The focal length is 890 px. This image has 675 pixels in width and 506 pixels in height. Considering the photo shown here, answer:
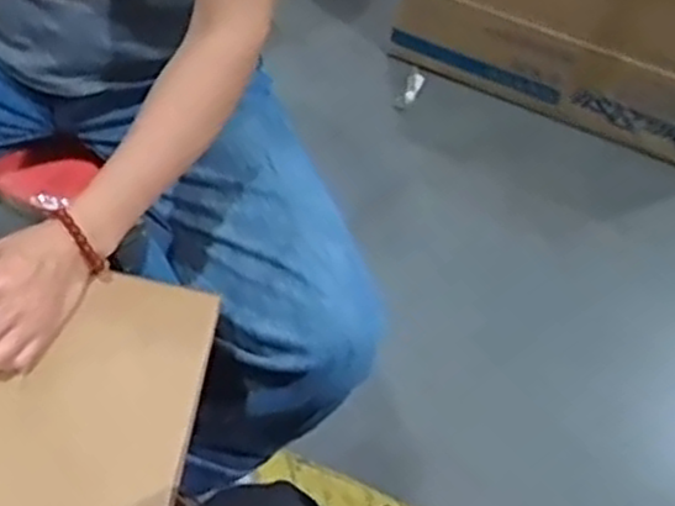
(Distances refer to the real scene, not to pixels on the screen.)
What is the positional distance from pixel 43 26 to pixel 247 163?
0.716 ft

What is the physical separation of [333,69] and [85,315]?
87.4cm

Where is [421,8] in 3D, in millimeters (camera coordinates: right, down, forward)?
(129, -381, 1385)

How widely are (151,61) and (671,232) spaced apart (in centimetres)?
90.5

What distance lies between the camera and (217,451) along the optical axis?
917 mm

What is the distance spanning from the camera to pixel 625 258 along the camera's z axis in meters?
1.364

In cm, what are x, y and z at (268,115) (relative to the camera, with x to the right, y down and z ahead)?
(-6.3, -12.6, 80.7)

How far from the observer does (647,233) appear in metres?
1.390

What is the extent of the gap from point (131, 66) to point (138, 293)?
234 millimetres

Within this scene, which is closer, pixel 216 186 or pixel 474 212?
pixel 216 186

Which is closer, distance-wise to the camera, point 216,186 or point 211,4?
point 211,4

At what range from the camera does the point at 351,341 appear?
0.705 meters

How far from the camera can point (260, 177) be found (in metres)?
0.763

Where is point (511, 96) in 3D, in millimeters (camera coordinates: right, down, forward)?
(275, -253, 1464)

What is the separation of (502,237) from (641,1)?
1.265ft

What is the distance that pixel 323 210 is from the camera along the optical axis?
76.0 cm

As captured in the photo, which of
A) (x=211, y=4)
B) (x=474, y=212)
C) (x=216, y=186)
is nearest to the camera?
(x=211, y=4)

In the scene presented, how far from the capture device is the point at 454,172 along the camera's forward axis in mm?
1408

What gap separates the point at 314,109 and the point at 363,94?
0.083m

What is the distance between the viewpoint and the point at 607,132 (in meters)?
1.455

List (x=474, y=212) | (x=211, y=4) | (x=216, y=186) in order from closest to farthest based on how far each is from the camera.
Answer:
(x=211, y=4)
(x=216, y=186)
(x=474, y=212)

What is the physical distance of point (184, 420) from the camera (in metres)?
0.622

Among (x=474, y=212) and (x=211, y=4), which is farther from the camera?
(x=474, y=212)
